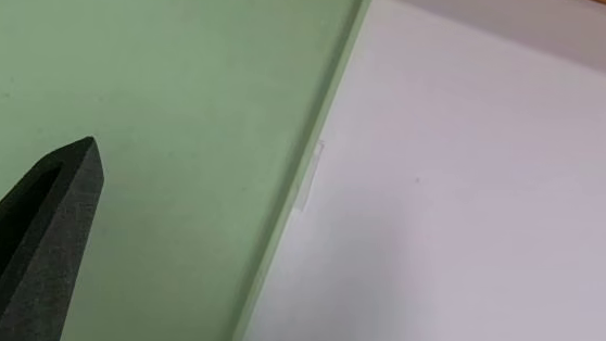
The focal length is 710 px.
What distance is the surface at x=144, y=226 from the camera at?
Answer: Approx. 9.6 inches.
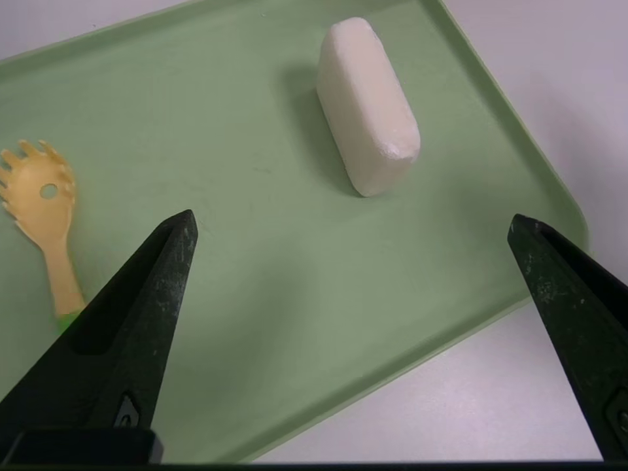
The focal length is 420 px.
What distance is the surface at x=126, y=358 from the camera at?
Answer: Approx. 3.0 inches.
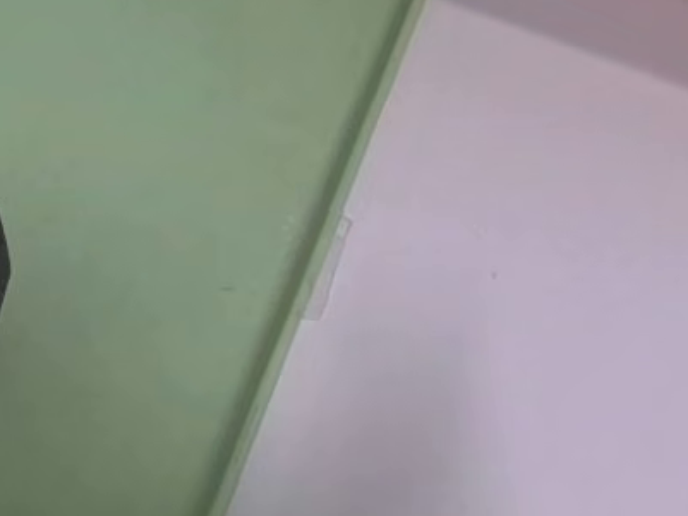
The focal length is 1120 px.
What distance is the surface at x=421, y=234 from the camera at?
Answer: Approx. 11.2 inches.
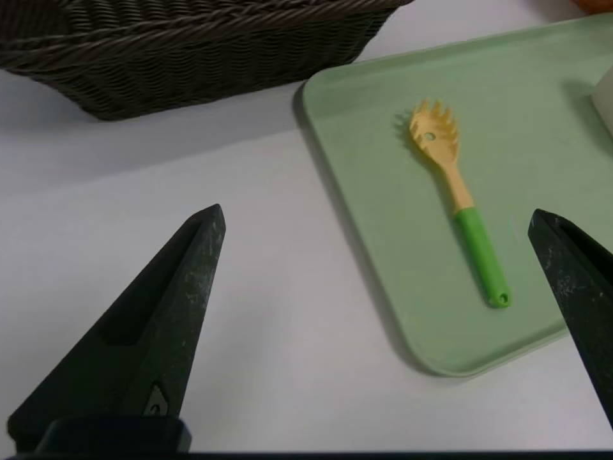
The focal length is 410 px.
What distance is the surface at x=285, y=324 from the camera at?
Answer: Approx. 10.7 inches.
